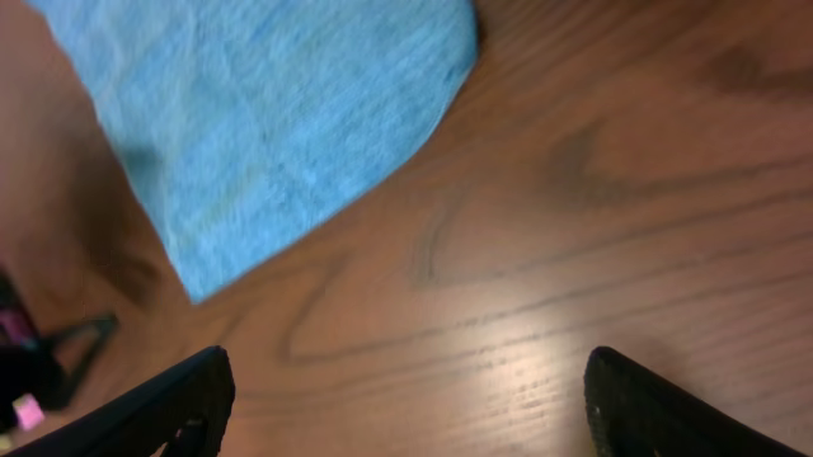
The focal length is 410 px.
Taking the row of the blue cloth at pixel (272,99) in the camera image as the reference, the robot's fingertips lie below it.
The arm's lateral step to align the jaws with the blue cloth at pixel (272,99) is 3.2 inches left.
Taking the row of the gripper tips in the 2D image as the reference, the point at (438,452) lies below it.
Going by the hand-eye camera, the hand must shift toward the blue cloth up.
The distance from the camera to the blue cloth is 10.0 inches.
